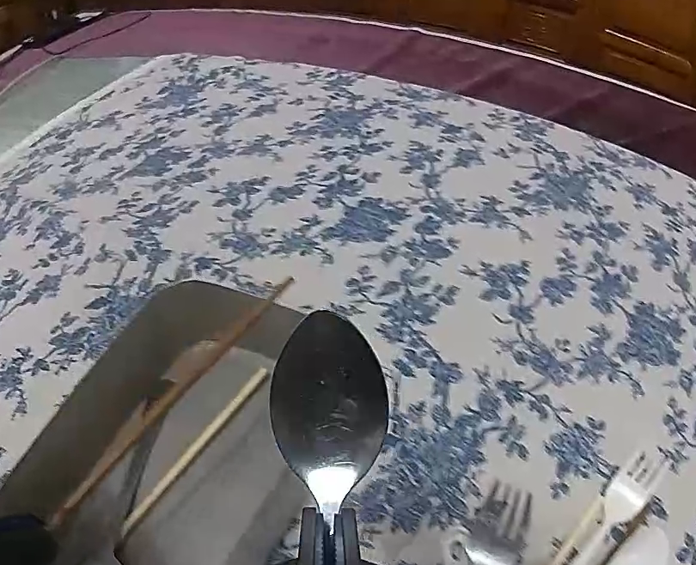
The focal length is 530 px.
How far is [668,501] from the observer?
247 mm

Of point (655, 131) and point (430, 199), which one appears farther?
point (655, 131)

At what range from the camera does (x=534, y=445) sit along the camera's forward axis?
0.276 m

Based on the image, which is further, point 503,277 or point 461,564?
point 503,277

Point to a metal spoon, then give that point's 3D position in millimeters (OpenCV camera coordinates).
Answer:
[330,402], at (-4, 29, 124)

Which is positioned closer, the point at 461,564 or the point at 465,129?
the point at 461,564

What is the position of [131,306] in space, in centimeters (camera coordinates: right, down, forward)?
(-15.6, 1.3, 36.1)

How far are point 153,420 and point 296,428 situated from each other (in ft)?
0.657

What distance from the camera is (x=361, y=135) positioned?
1.710 ft

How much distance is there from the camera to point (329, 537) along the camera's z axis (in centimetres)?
10.4

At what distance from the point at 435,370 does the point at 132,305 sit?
0.713 ft

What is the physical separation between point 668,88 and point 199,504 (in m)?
1.173

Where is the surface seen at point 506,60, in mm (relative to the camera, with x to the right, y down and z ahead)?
(319, -467, 987)

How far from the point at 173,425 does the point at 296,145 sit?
31.5cm

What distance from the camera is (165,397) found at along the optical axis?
299mm

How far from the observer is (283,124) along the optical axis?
54.3 centimetres

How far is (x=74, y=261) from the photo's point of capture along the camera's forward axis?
15.73 inches

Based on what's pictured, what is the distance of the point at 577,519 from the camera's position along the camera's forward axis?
24.3 cm
